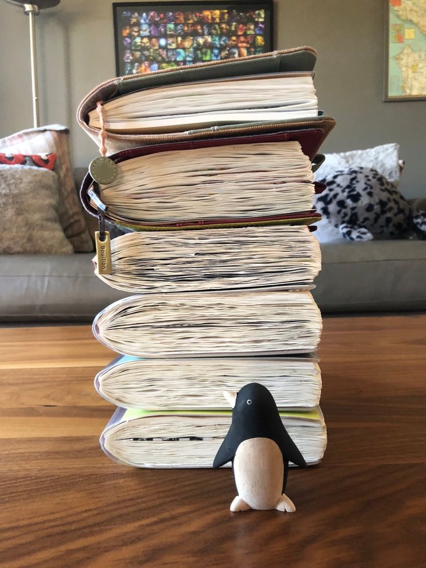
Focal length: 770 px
> Is the breadth of the stack of notebooks at <208, 250> smaller than 5.5 centimeters?
Nope.
> 7 centimeters wide hole, the penguin figurine at <258, 451> pass or not
Yep.
> In this picture, how far from the camera is the penguin figurine at <258, 451>?
32.7 centimeters.
> Is the penguin figurine at <258, 451> the larger one, or is the stack of notebooks at <208, 250>?
The stack of notebooks.
> Checking: how far is the stack of notebooks at <208, 250> from my camera right now?
37.2 centimeters.
